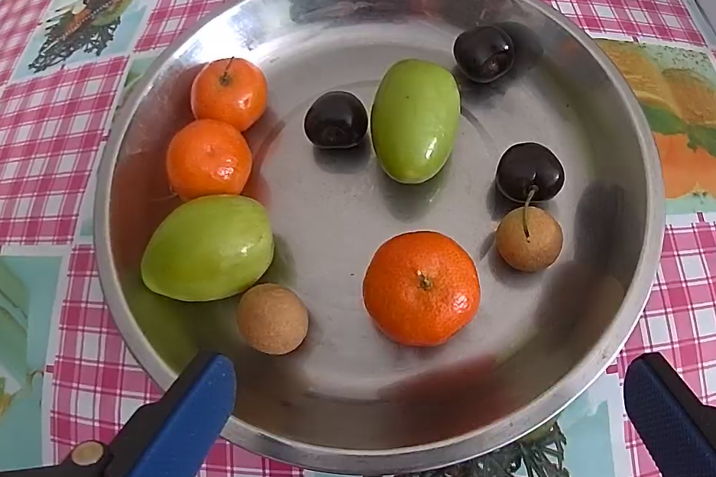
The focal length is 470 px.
To photograph it on a seamless paper sweep, which of the green oval fruit at pixel (415, 113) or the steel bowl at pixel (351, 403) would need the shorter sheet? Answer in JSON. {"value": "the green oval fruit"}
From a fixed spot the same distance from both, which of the steel bowl at pixel (351, 403) or the green oval fruit at pixel (415, 113) would need less zoom to fill the frame? Answer in JSON. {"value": "the steel bowl"}
